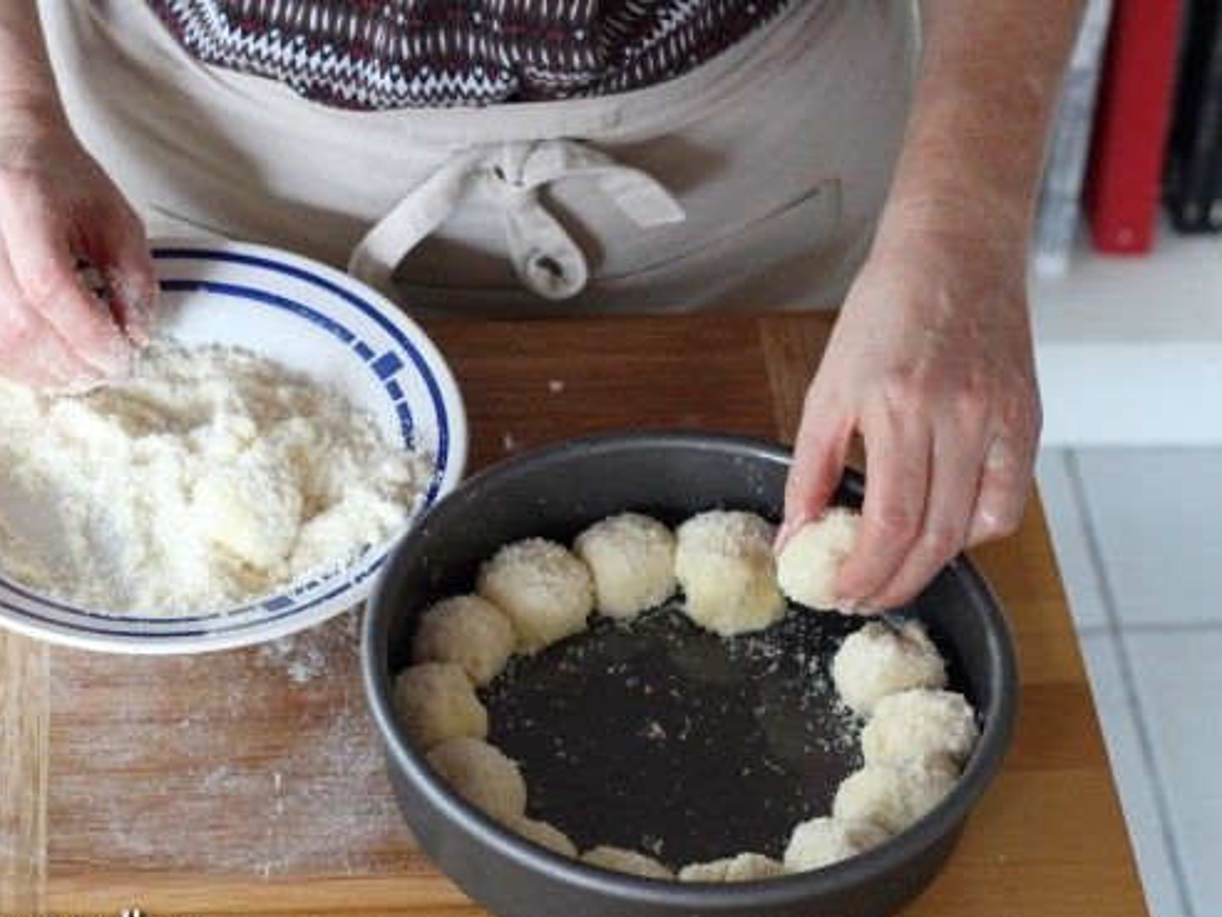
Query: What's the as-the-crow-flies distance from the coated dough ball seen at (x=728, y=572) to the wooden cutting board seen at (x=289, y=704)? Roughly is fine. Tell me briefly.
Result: Around 18 centimeters, point to point.
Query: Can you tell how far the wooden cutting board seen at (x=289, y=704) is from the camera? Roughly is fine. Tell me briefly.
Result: 120 centimeters, roughly.
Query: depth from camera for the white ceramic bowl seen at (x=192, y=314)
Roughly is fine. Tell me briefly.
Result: Somewhere near 131 centimeters.
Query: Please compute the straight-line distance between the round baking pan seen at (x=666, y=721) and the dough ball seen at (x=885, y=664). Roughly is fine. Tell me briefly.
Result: About 9 centimeters.
